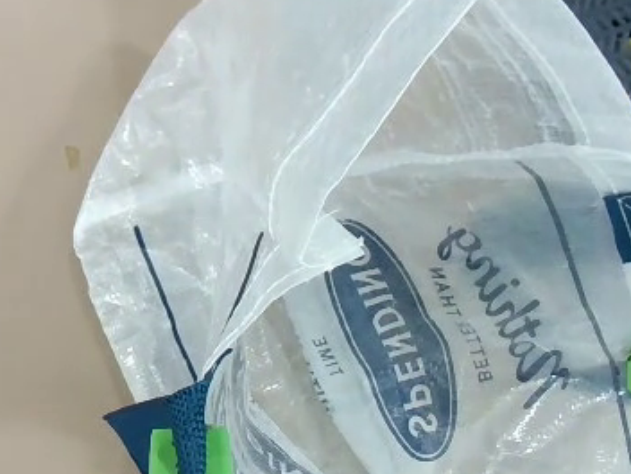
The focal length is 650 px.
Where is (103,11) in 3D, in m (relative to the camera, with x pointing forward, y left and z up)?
(0.346, 0.118, 0.133)

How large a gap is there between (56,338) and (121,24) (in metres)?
0.182

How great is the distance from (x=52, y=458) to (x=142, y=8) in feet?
0.861

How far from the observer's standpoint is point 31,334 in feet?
1.035

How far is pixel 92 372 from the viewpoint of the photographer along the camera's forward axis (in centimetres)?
32.9

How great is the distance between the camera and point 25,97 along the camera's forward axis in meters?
0.323

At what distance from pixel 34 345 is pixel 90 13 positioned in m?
0.190

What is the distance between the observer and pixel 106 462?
1.075ft

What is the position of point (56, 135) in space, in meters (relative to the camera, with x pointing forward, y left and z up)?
(0.330, 0.139, 0.058)

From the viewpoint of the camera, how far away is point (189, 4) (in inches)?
14.61

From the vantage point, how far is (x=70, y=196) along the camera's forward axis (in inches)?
13.05

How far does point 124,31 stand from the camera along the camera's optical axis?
1.152 feet

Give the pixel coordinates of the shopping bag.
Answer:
[459,306]

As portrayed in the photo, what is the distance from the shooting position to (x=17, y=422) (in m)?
0.307
